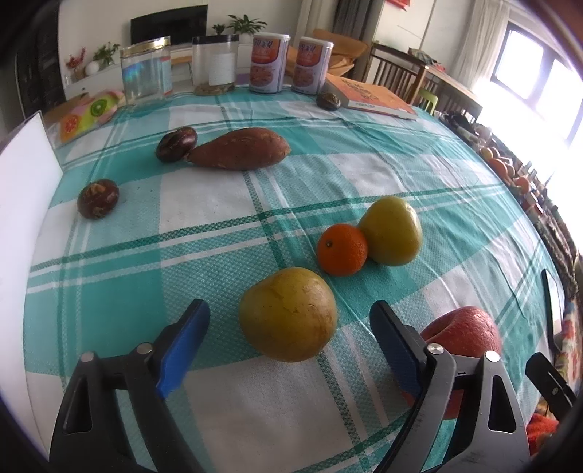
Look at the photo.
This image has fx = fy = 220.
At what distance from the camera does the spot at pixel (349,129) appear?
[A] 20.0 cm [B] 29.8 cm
B
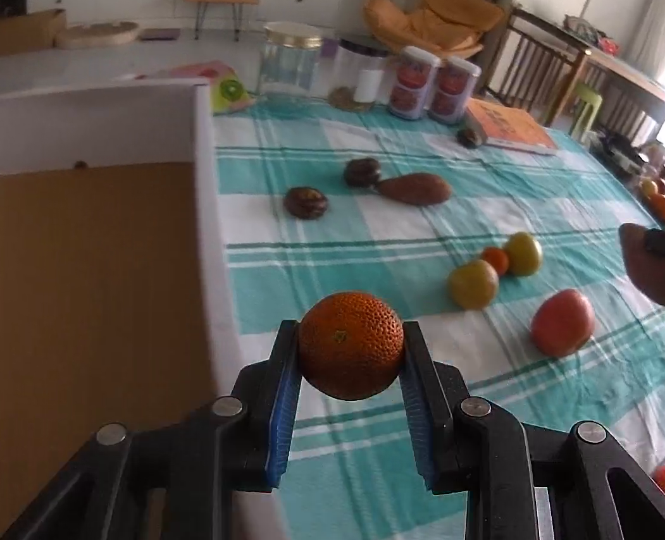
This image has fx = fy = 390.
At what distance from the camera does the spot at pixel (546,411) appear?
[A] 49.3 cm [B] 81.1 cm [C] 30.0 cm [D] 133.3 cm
C
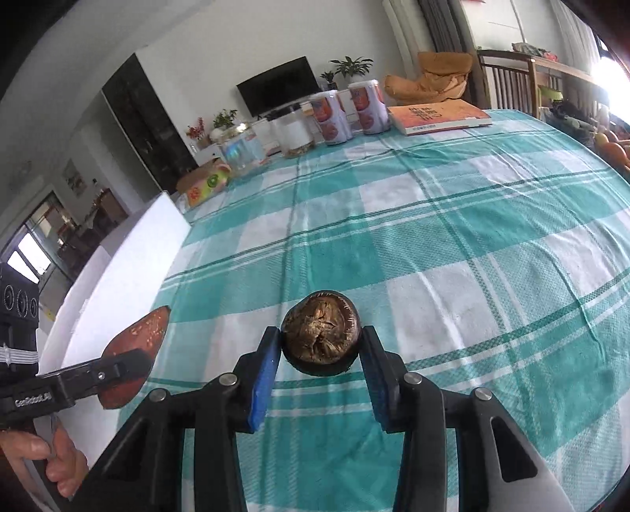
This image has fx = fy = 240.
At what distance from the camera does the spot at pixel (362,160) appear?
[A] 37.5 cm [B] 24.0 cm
A
